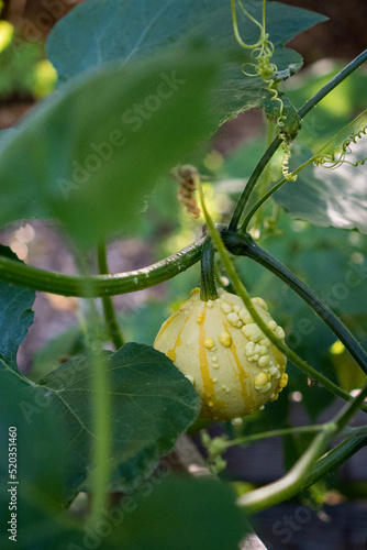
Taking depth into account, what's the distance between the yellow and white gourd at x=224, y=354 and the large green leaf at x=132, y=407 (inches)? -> 3.1 inches
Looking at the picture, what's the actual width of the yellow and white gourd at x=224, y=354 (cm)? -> 7.8 centimeters
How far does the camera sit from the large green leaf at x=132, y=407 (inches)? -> 19.2 inches
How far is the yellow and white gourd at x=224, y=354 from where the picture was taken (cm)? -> 54.1 centimeters
